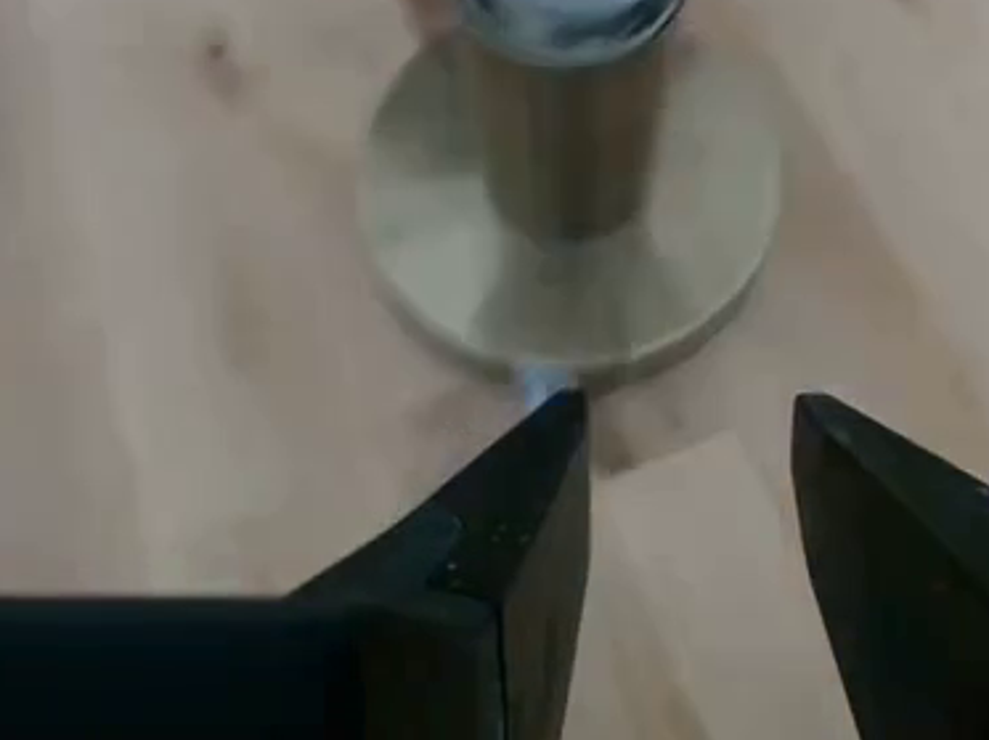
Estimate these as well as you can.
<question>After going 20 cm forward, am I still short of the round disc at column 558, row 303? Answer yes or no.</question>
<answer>no</answer>
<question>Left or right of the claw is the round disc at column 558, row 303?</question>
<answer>left</answer>
